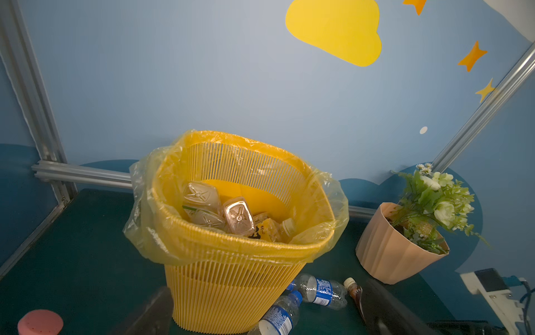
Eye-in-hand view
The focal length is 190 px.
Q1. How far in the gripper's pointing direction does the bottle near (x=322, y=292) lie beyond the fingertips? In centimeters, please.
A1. approx. 23.1 centimeters

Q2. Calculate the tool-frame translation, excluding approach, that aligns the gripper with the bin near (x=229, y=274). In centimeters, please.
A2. 3.9 centimeters left and 10.4 centimeters down

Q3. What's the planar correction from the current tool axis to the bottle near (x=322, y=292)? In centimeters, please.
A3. 14.5 centimeters right and 32.7 centimeters down

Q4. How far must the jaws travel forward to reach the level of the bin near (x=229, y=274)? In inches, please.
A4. approx. 3.8 inches

